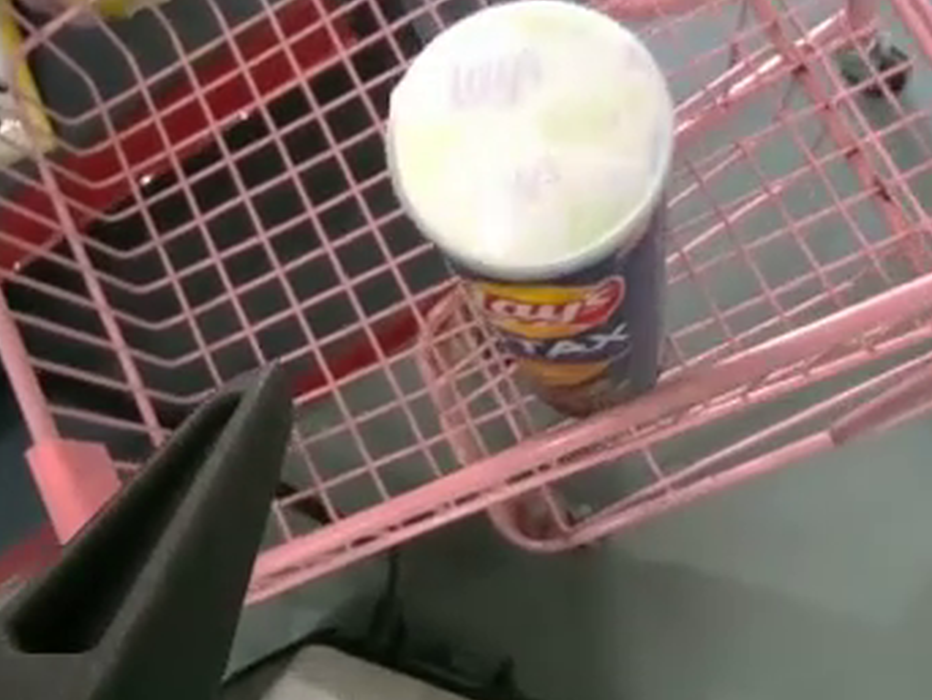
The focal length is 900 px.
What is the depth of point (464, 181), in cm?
21.5
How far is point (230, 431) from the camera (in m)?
0.110
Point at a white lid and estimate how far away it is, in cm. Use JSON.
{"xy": [530, 107], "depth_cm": 21.6}
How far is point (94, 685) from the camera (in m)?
0.076
